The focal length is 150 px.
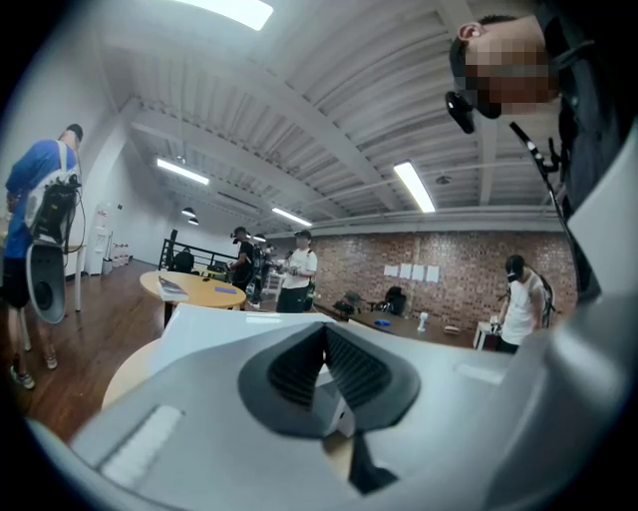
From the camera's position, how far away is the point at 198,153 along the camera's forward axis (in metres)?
2.312

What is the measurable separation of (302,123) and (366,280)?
10.292ft

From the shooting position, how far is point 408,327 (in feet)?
4.034

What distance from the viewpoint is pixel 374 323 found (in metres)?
1.256

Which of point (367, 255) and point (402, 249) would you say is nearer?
point (402, 249)

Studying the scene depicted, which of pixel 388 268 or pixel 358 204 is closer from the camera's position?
pixel 388 268

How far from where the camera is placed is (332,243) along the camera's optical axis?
14.554 feet

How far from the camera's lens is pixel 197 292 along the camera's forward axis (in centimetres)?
96.8

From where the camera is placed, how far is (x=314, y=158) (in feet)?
7.415

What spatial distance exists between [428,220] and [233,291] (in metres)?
3.376

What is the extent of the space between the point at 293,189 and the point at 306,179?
33.6cm

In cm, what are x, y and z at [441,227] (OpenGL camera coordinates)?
(232.0, 43.4, -239.1)

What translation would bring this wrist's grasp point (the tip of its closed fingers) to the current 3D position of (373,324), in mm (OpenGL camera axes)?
(477, -618, -1113)

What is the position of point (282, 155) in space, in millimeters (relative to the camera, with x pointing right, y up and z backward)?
(-623, 1620, -2292)

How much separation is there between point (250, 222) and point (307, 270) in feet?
12.005

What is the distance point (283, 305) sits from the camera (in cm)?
186.0

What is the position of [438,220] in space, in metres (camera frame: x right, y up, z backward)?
(2.303, 0.577, -2.445)

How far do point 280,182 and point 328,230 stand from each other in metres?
2.296

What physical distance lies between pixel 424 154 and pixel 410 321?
2.150m

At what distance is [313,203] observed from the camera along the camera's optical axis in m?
3.058

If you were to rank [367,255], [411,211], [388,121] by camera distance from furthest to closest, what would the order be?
[367,255] > [411,211] > [388,121]

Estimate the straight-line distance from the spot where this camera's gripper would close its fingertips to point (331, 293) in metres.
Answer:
4.025

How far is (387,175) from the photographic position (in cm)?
224.6

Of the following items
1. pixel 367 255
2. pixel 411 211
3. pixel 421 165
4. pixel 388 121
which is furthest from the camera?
pixel 367 255

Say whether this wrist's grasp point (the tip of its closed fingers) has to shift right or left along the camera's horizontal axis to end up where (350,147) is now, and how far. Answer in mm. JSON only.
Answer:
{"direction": "right", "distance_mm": 403}

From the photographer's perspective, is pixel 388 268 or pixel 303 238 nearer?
pixel 303 238

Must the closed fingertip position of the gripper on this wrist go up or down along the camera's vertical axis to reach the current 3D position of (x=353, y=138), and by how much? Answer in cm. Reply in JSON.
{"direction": "up", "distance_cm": 153.2}
